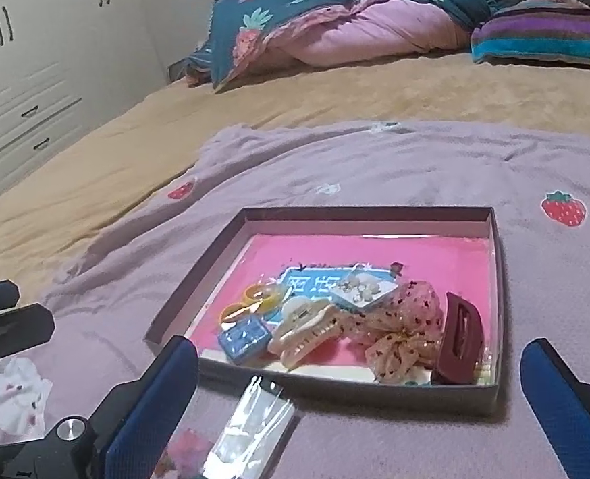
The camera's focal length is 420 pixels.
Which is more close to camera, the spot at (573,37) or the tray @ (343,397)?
the tray @ (343,397)

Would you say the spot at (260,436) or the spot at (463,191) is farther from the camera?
the spot at (463,191)

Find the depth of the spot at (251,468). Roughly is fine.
258 mm

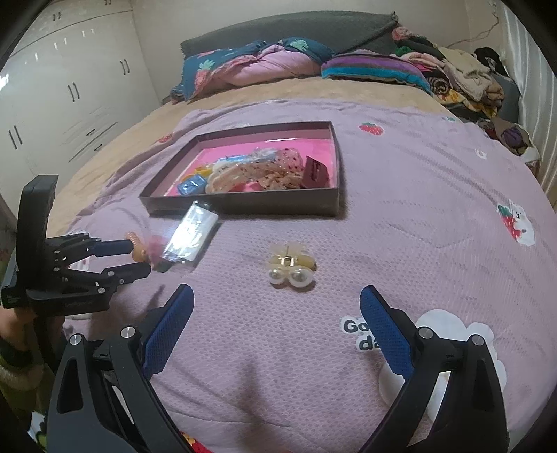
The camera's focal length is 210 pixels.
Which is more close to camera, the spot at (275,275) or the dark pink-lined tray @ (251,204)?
the spot at (275,275)

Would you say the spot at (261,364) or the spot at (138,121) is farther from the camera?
the spot at (138,121)

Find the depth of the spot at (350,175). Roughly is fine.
296 mm

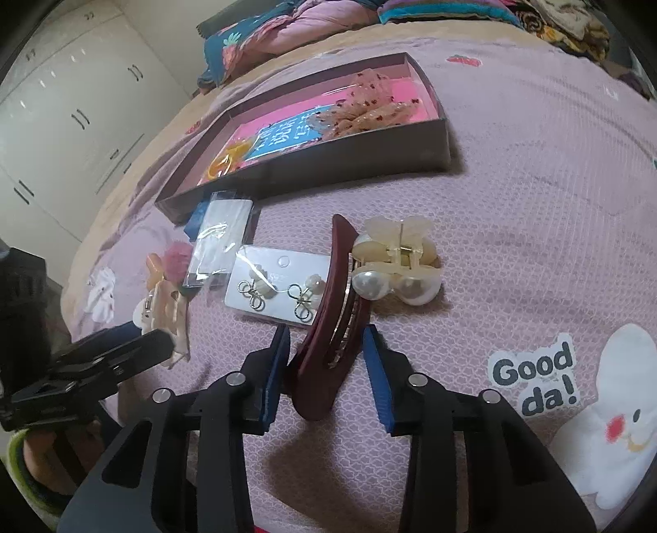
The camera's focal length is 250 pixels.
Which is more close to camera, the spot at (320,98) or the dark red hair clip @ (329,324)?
the dark red hair clip @ (329,324)

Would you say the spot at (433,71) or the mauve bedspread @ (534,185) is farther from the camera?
the spot at (433,71)

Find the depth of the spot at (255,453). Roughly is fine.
103 mm

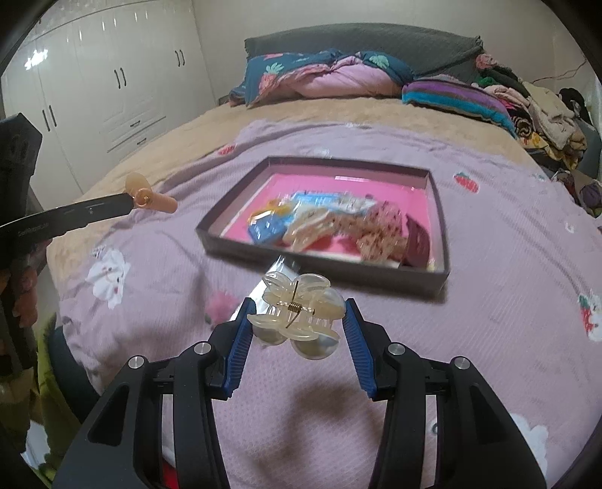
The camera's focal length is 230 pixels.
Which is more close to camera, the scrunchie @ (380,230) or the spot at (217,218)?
the scrunchie @ (380,230)

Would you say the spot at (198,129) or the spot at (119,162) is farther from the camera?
the spot at (119,162)

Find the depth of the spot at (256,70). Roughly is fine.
1055 mm

